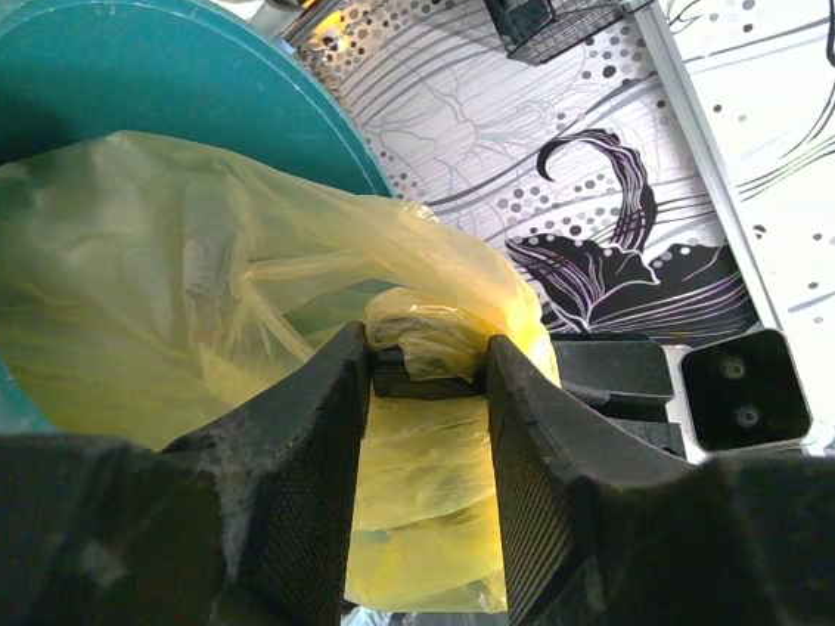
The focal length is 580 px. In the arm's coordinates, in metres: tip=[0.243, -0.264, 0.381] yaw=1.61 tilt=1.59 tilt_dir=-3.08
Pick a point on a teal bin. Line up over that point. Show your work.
Teal bin: at (74, 58)
Spot straight below the gripper: (426, 340)
Gap right in the image: about -0.086 m
Gap up in the image: about 0.141 m
Image right, in the arm's axes = (cos(yaw), sin(yaw)) = (cos(1.61), sin(1.61)) = (-0.039, 0.999)
Image up, in the arm's axes = (-sin(yaw), cos(yaw)) = (-0.999, -0.039)
Move = gap right * image right + gap up * image up = -0.086 * (-0.039, 0.999) + 0.141 * (-0.999, -0.039) = (-0.138, -0.091) m
New position = tip + move = (0.243, -0.264) + (-0.138, -0.091) = (0.105, -0.355) m
Distance to move = sqrt((-0.138)^2 + (-0.091)^2) = 0.165 m
Lined up to begin with (within 0.02 m)? 0.165 >= 0.02, so no
